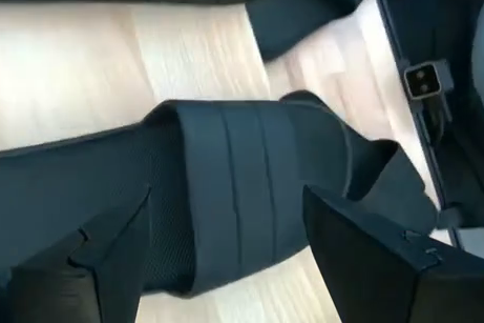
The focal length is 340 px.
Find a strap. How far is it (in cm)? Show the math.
Position in the image: (242, 160)
Edges: (228, 102), (249, 272)
Size in the image = √((249 − 228)² + (272 − 102)²) = 171 px
Actual size ≈ 9.2 cm
Distance from the camera = focal length × actual size / size in the image = 340 × 9.2 / 171 = 18.3 cm
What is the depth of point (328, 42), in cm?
46.7
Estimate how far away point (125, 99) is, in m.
0.221
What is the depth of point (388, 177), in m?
0.384
